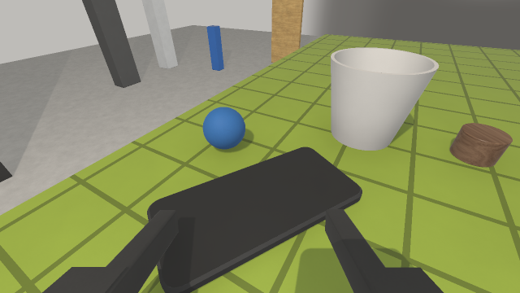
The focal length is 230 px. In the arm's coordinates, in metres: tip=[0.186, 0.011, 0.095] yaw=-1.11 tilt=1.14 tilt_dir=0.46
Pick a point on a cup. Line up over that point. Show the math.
Cup: at (374, 94)
Going straight down, the gripper lands at: (251, 233)
Gap right in the picture ≈ 0.094 m
Gap up in the picture ≈ 0.088 m
Picture right, in the arm's axes = (cos(yaw), sin(yaw)) = (cos(-1.11), sin(-1.11)) = (0.445, -0.896)
Picture up, in the arm's axes = (-sin(yaw), cos(yaw)) = (0.896, 0.445)
Move = gap right * picture right + gap up * picture up = 0.094 * (0.445, -0.896) + 0.088 * (0.896, 0.445) = (0.121, -0.045) m
New position = tip + move = (0.186, 0.011) + (0.121, -0.045) = (0.307, -0.034) m
Length of the move = sqrt(0.121^2 + (-0.045)^2) = 0.129 m
Lined up already (within 0.02 m)? 0.129 >= 0.02, so no
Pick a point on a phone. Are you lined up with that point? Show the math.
Phone: at (248, 215)
Going straight down, the gripper lands at: (251, 233)
Gap right in the picture ≈ -0.003 m
Gap up in the picture ≈ 0.014 m
Picture right, in the arm's axes = (cos(yaw), sin(yaw)) = (cos(-1.11), sin(-1.11)) = (0.445, -0.896)
Picture up, in the arm's axes = (-sin(yaw), cos(yaw)) = (0.896, 0.445)
Move = gap right * picture right + gap up * picture up = -0.003 * (0.445, -0.896) + 0.014 * (0.896, 0.445) = (0.011, 0.009) m
New position = tip + move = (0.186, 0.011) + (0.011, 0.009) = (0.197, 0.020) m
Length of the move = sqrt(0.011^2 + 0.009^2) = 0.014 m
Lined up (within 0.02 m)? 0.014 < 0.02, so yes
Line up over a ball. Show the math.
Ball: at (223, 128)
Going straight down, the gripper lands at: (251, 233)
Gap right in the picture ≈ -0.028 m
Gap up in the picture ≈ 0.088 m
Picture right, in the arm's axes = (cos(yaw), sin(yaw)) = (cos(-1.11), sin(-1.11)) = (0.445, -0.896)
Picture up, in the arm's axes = (-sin(yaw), cos(yaw)) = (0.896, 0.445)
Move = gap right * picture right + gap up * picture up = -0.028 * (0.445, -0.896) + 0.088 * (0.896, 0.445) = (0.066, 0.064) m
New position = tip + move = (0.186, 0.011) + (0.066, 0.064) = (0.252, 0.075) m
Length of the move = sqrt(0.066^2 + 0.064^2) = 0.092 m
Lined up already (within 0.02 m)? 0.092 >= 0.02, so no
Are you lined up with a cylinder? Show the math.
Cylinder: at (480, 144)
Going straight down, the gripper lands at: (251, 233)
Gap right in the picture ≈ 0.186 m
Gap up in the picture ≈ 0.075 m
Picture right, in the arm's axes = (cos(yaw), sin(yaw)) = (cos(-1.11), sin(-1.11)) = (0.445, -0.896)
Picture up, in the arm's axes = (-sin(yaw), cos(yaw)) = (0.896, 0.445)
Move = gap right * picture right + gap up * picture up = 0.186 * (0.445, -0.896) + 0.075 * (0.896, 0.445) = (0.150, -0.133) m
New position = tip + move = (0.186, 0.011) + (0.150, -0.133) = (0.336, -0.122) m
Length of the move = sqrt(0.150^2 + (-0.133)^2) = 0.200 m
Lined up (within 0.02 m)? 0.200 >= 0.02, so no
